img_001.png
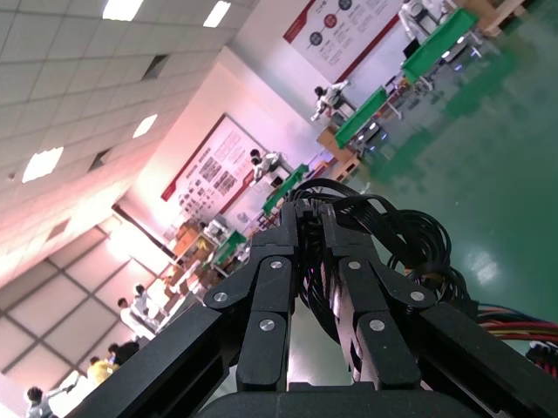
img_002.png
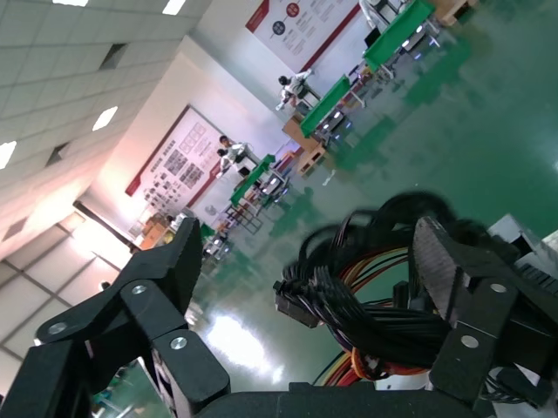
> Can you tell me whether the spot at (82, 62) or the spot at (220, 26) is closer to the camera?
the spot at (82, 62)
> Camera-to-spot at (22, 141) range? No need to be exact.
approximately 4.2 m
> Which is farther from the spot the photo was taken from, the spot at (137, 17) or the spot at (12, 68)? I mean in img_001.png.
the spot at (137, 17)
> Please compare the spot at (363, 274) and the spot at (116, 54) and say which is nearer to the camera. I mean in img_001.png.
the spot at (363, 274)
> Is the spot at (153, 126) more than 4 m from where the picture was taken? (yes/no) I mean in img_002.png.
yes
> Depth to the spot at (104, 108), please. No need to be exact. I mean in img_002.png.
approximately 5.2 m
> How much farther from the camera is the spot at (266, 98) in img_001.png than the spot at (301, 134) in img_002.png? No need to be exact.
1.1 m
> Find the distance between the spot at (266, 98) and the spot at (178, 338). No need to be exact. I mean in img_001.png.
approximately 6.2 m
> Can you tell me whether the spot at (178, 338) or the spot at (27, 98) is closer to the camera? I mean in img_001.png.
the spot at (178, 338)
